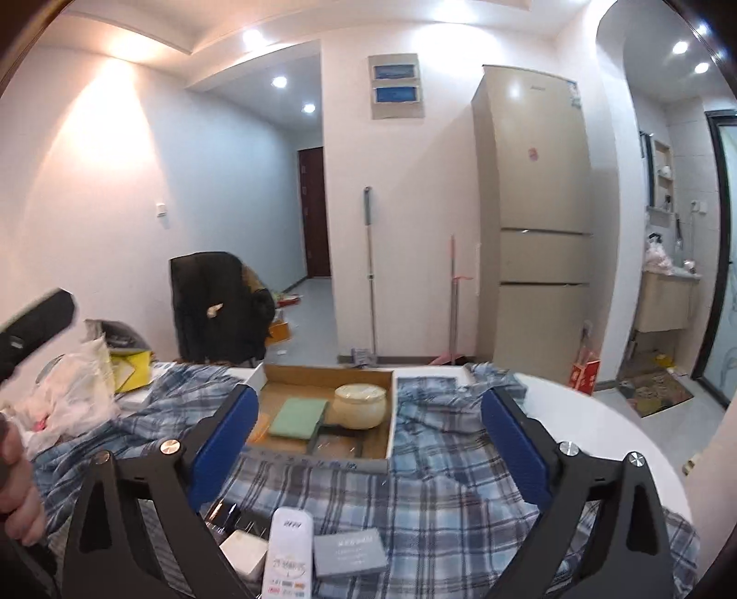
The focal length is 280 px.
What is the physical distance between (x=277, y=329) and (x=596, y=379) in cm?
247.7

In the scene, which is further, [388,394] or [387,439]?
[388,394]

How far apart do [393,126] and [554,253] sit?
3.846ft

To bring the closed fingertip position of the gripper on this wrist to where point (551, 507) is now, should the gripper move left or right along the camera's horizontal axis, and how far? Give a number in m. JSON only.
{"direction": "right", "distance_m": 0.042}

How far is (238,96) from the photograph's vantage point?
2119 mm

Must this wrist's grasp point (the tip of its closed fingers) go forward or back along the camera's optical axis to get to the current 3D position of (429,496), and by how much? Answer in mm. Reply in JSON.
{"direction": "forward", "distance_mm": 128}

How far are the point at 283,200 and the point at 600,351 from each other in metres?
4.037

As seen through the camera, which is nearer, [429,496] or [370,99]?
[429,496]

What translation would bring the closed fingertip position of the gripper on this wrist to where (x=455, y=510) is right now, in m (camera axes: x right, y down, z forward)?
(0.094, 0.181, 0.108)

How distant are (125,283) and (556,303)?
2519 millimetres

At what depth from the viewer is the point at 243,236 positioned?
110.58 inches

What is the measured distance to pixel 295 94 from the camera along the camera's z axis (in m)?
2.384

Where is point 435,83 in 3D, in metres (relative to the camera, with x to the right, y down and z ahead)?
(0.431, -1.401, 1.322)

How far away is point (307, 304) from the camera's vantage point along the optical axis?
3379mm

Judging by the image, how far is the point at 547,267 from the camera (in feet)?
3.691

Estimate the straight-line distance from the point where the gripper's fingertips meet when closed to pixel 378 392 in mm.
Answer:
259

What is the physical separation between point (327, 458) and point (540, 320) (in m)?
1.290

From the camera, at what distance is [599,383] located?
4.309ft

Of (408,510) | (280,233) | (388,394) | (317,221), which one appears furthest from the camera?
(317,221)

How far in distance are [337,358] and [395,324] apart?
534mm

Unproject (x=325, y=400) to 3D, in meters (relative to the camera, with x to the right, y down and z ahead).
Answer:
(-0.066, 0.149, 0.437)

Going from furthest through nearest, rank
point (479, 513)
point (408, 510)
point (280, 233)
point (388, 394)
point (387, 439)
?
point (280, 233), point (388, 394), point (387, 439), point (408, 510), point (479, 513)

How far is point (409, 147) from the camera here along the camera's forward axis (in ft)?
4.921

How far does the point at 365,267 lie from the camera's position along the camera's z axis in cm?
177.4

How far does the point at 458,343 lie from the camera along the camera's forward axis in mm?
1787

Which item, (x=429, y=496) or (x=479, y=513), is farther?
(x=429, y=496)

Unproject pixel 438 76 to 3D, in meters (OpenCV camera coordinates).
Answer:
(0.452, -1.455, 1.300)
